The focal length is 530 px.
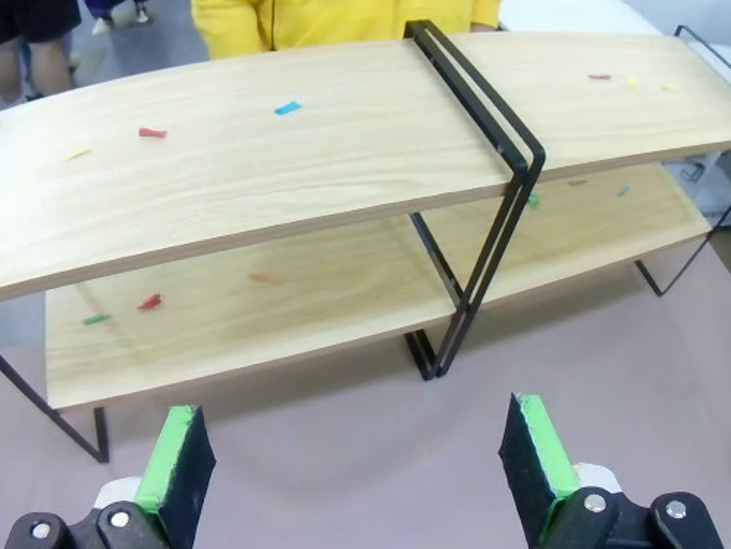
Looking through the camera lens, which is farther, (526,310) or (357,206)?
(526,310)

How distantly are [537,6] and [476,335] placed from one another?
3.436ft

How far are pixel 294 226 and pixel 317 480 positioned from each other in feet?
1.142

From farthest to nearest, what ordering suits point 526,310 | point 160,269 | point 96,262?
point 526,310 > point 160,269 > point 96,262

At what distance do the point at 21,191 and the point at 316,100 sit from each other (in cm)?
23.4

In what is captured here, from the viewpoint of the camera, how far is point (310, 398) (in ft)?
2.022

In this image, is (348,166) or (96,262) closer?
(96,262)

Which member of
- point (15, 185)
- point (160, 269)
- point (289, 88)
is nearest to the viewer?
point (15, 185)

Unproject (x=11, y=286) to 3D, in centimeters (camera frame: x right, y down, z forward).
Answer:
(-22.1, 0.8, 28.2)

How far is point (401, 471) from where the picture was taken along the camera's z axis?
576mm

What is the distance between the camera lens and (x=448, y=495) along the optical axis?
1.851 ft

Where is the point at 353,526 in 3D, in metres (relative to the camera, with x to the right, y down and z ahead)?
(-0.012, 0.273, 0.534)

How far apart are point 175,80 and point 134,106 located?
0.146 ft

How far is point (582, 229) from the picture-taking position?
23.47 inches

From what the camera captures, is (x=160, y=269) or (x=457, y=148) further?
(x=160, y=269)

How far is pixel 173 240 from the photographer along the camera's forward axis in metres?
0.309

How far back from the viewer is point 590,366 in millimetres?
673

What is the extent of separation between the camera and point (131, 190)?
0.329m

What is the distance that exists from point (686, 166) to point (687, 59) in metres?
1.388

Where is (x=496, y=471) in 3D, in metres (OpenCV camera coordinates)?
(0.155, 0.230, 0.583)

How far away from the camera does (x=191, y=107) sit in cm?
38.4

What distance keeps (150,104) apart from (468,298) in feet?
1.086

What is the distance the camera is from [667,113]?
454mm
